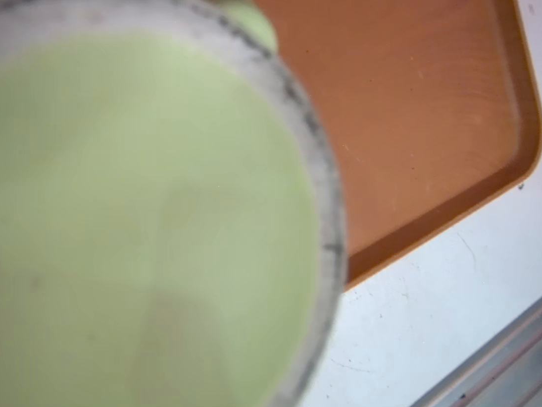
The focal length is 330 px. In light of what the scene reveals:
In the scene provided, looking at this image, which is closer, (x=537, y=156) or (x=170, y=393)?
(x=170, y=393)

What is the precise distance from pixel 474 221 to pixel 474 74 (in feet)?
0.289

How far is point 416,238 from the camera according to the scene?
8.10 inches

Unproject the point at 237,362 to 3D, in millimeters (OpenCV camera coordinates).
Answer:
(-7, 26, 62)

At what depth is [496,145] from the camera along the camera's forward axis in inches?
9.80

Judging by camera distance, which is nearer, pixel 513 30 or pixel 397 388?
pixel 397 388

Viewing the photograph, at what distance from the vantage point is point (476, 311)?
0.248m

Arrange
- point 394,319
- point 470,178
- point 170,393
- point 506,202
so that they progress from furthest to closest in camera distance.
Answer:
point 506,202, point 470,178, point 394,319, point 170,393

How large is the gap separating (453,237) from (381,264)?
0.075m

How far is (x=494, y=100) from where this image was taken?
24.7 centimetres

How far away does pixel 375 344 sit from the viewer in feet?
0.669

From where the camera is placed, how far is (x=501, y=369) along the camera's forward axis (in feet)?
0.854

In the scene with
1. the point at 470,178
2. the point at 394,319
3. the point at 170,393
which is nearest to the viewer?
the point at 170,393

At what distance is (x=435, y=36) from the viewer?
217 mm

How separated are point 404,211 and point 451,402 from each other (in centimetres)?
11.6

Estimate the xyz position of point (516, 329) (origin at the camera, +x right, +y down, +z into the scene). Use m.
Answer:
(0.160, 0.078, 0.269)

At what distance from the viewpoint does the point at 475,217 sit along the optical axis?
24.5 centimetres

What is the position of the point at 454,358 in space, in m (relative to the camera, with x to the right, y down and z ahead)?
(0.107, 0.087, 0.238)

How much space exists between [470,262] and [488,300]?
2.9cm

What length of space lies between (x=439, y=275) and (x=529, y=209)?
3.88 inches

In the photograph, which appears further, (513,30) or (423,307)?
(513,30)

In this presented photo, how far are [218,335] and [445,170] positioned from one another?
0.665 feet

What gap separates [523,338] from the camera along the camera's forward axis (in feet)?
0.894
